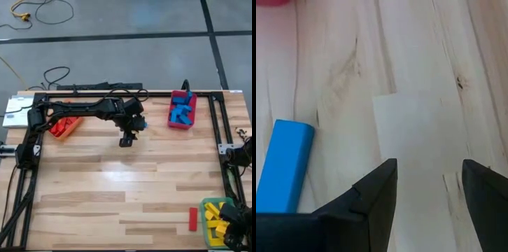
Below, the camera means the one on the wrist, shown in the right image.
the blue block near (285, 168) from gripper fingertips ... 11 cm.
